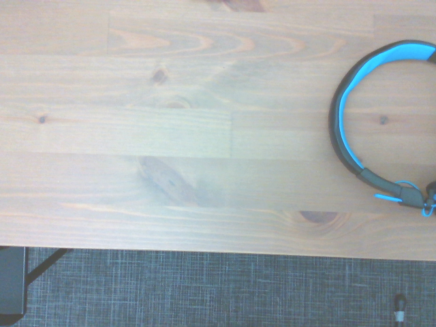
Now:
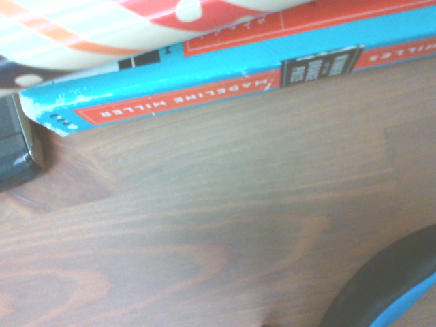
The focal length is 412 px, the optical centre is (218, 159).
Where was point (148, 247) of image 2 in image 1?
[273, 35]
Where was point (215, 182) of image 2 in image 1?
[307, 17]
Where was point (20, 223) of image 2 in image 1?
[224, 13]
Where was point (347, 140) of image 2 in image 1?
[361, 15]
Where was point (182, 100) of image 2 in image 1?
out of view
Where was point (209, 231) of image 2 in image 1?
[299, 35]
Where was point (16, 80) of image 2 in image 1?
out of view
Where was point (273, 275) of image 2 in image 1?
[319, 57]
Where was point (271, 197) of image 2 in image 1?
[327, 28]
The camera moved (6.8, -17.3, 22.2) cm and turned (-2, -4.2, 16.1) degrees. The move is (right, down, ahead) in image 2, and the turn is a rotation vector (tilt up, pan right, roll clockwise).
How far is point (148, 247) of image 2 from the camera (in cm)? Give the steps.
Same point in image 1: (273, 35)
Lens distortion: small
Without the rotation = (273, 35) rotated by (2, 4.2, -16.1) degrees = (265, 3)
Parallax in y = 3 - 247 = -244 px
Pixels from centre = 3 - 159 = -156 px
Depth = (focal length * move down - pixels from centre * move ahead) / parallax = (412 * (-17.3) - (-156) * 22.2) / (-244) = (-7127.6 - (-3463.2)) / (-244) = -3664.4 / (-244) = 15.0 cm
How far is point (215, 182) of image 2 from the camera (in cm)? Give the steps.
Same point in image 1: (307, 17)
Lens distortion: small
Without the rotation = (307, 17) rotated by (2, 4.2, -16.1) degrees = (294, -25)
Parallax in y = -25 - 182 = -207 px
Pixels from centre = -25 - 159 = -184 px
Depth = (focal length * move down - pixels from centre * move ahead) / parallax = (412 * (-17.3) - (-184) * 22.2) / (-207) = (-7127.6 - (-4084.8)) / (-207) = -3042.8 / (-207) = 14.7 cm
